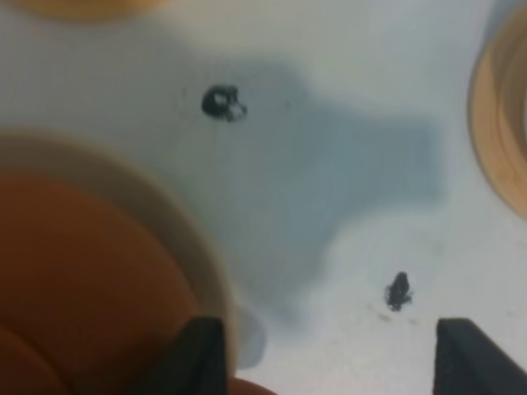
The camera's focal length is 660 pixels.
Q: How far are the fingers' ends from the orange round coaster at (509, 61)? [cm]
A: roughly 9.7 cm
